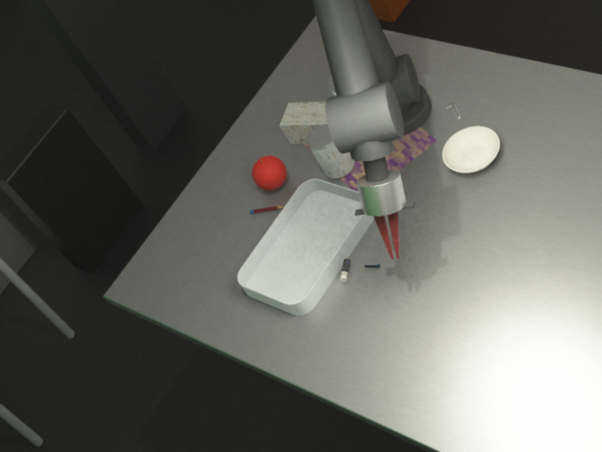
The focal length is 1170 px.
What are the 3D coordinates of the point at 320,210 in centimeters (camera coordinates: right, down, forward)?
(4.3, -3.4, 259.7)

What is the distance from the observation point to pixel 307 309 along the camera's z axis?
2437mm

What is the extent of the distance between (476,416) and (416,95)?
0.769 meters

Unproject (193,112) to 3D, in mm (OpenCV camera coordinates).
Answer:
(-387, -406, 4200)

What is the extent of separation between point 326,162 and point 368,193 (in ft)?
1.342

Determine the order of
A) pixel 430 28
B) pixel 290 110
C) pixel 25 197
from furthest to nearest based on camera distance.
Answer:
pixel 430 28 > pixel 25 197 > pixel 290 110

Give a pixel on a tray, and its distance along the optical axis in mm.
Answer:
(305, 247), 2549 mm

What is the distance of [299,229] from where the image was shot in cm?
258.8

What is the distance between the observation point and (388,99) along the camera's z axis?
2131mm

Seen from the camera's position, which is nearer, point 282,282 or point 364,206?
point 364,206

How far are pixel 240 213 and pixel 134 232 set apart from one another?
4.349 feet

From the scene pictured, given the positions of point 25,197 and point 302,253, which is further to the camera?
point 25,197

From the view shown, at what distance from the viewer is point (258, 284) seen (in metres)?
2.538

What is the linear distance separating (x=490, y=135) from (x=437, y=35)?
1.505 meters

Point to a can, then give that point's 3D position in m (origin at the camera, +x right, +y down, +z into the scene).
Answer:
(329, 154), at (0.062, -0.158, 2.568)

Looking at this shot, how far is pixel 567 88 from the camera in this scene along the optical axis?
8.315ft

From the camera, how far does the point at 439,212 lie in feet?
8.094

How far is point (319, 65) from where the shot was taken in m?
2.892

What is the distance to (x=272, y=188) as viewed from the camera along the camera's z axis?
2.665 meters
